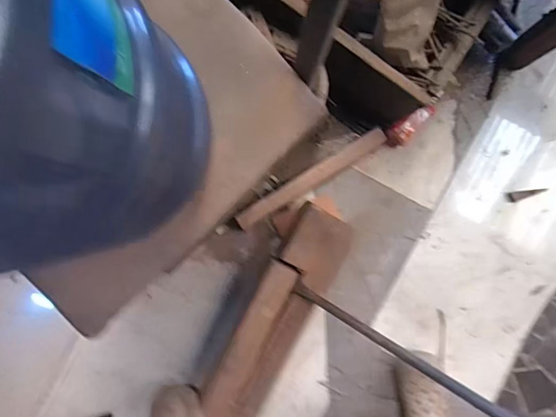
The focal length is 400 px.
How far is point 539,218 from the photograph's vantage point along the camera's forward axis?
3.019ft

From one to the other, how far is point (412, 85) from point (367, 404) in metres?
0.73

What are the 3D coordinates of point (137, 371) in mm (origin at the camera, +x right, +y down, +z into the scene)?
(-332, 387, 975)

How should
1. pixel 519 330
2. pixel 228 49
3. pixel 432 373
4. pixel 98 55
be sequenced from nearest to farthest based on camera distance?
pixel 98 55
pixel 228 49
pixel 432 373
pixel 519 330

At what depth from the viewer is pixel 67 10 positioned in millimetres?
199

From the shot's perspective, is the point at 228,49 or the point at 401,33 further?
the point at 401,33

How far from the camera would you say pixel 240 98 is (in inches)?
18.67

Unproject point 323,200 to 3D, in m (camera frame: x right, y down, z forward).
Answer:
(0.107, -0.019, 0.930)

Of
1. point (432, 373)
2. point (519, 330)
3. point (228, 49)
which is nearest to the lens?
point (228, 49)

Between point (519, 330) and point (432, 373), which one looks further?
point (519, 330)

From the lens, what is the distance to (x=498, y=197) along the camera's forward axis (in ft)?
3.04

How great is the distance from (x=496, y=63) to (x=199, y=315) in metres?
0.92

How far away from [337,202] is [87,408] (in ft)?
2.53

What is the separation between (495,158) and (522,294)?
0.33 meters

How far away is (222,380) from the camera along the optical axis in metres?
0.84

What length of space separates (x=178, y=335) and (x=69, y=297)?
0.53 meters

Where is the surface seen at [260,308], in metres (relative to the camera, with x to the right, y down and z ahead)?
(-0.035, 0.208, 0.836)

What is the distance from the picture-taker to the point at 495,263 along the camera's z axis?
0.93m

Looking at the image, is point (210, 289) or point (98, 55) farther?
point (210, 289)

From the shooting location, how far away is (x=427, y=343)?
93.0 cm

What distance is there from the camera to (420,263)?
93.5cm

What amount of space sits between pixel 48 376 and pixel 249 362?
0.55 metres

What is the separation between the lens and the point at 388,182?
0.94 m
